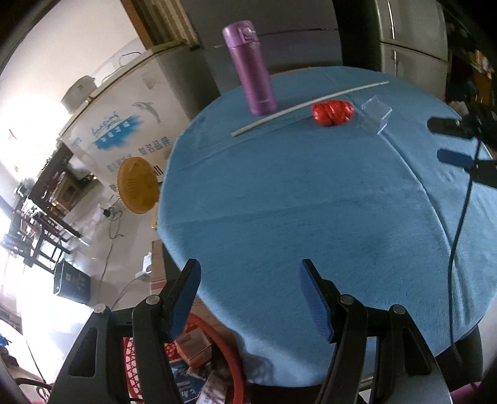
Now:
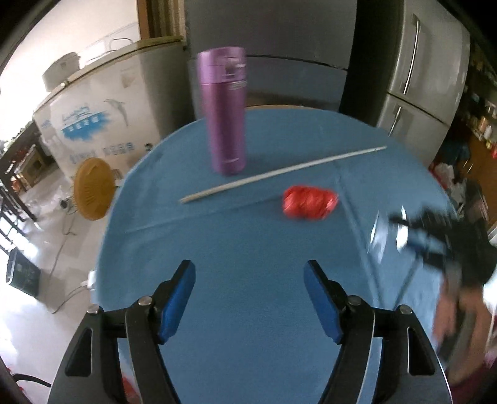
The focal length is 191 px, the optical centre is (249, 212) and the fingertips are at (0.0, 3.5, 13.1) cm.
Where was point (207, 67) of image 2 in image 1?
[231, 36]
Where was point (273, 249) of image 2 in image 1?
[314, 144]
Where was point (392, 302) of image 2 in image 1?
[428, 177]
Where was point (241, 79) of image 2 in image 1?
[256, 40]
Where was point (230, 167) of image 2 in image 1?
[264, 107]
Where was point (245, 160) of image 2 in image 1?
[275, 102]
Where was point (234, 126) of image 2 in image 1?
[260, 74]
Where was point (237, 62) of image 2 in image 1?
[251, 29]
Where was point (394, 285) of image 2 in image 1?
[425, 163]
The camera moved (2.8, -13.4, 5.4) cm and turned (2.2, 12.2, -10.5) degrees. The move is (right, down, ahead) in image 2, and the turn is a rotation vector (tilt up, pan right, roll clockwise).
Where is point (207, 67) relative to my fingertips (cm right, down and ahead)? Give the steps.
Match in image 1: (231, 36)
Lens distortion: too large to triangulate
Depth ≈ 18.6 cm
Right of the camera ≈ -5.3 cm
Down from the camera ≈ -18.5 cm
From the fingertips = (right, down, depth) - fingertips = (-5.3, -18.5, 18.6) - (0.0, 3.5, 13.1) = (-5.3, -22.0, 5.5) cm
Between the fingers? no
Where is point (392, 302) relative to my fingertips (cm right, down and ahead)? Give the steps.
Match in image 1: (428, 177)
Lens distortion: too large to triangulate
Depth ≈ 19.8 cm
Right of the camera ≈ 21.1 cm
Down from the camera ≈ 13.2 cm
From the fingertips = (right, down, depth) - fingertips = (21.1, 13.2, 19.8) - (0.0, 3.5, 13.1) = (21.1, 9.7, 6.7) cm
Between the fingers? no
